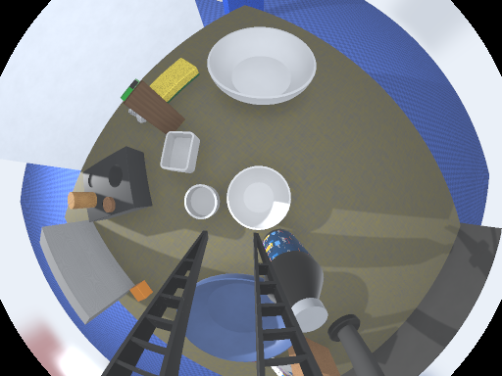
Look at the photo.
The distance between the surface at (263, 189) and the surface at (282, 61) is 29.6 centimeters.
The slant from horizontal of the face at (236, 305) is 0 deg.
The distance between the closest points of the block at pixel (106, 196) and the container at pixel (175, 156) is 5.9 centimeters.
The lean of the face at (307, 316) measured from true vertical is 90 deg.
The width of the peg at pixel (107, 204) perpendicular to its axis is 3.1 centimeters.
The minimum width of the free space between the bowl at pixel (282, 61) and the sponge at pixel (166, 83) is 4.8 centimeters.
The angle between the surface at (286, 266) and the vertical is 26 deg.
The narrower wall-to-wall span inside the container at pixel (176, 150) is 5.3 centimeters.
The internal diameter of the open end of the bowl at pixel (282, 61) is 19.7 centimeters.
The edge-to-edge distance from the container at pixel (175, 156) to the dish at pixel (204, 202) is 2.9 centimeters.
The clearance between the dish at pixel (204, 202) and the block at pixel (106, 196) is 8.9 centimeters.
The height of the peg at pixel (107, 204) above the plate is 1.0 centimeters.
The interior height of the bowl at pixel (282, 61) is 6.5 centimeters.
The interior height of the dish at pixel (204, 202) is 2.3 centimeters.
